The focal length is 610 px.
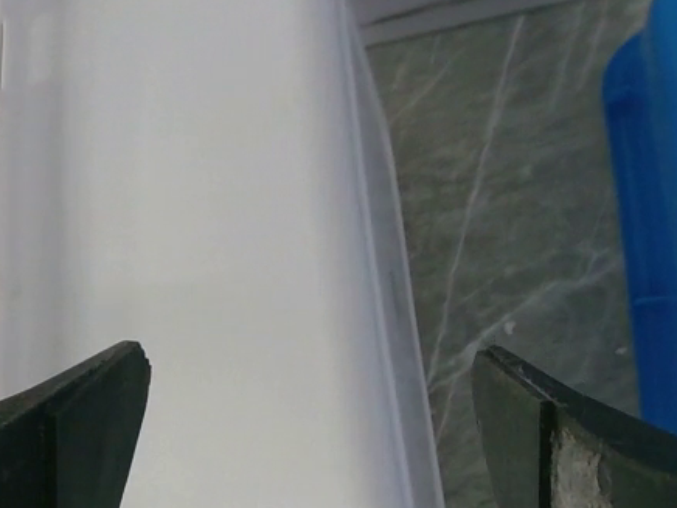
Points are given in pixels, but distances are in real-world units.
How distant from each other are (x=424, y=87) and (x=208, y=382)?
37.4 centimetres

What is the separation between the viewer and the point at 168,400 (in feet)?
0.743

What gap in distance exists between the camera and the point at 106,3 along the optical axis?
0.283m

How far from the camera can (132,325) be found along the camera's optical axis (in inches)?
9.35

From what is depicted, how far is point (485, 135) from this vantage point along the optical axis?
0.492 m

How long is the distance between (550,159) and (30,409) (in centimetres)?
43.6

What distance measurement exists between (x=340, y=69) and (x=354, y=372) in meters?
0.133

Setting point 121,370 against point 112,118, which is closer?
point 121,370

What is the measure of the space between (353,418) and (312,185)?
0.091 m

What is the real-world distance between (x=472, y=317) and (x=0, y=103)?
33.9cm

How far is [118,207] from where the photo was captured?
253mm

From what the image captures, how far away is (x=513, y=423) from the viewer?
4.75 inches

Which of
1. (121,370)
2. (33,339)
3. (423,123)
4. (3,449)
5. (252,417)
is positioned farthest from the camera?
(423,123)

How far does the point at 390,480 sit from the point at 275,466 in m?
0.042

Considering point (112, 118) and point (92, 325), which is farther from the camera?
point (112, 118)

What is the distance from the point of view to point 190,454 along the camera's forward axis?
0.220 meters

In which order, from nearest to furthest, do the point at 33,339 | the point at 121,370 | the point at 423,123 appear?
the point at 121,370 → the point at 33,339 → the point at 423,123

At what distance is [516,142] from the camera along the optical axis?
479mm

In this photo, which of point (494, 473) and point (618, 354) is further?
point (618, 354)

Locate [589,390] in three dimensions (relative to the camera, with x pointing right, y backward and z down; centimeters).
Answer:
(17.3, -41.7, 9.4)

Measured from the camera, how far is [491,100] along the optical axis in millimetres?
496

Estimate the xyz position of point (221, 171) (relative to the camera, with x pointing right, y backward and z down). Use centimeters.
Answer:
(-4.7, -24.8, -3.3)

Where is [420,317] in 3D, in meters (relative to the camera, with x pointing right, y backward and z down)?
(0.064, -0.480, 0.050)
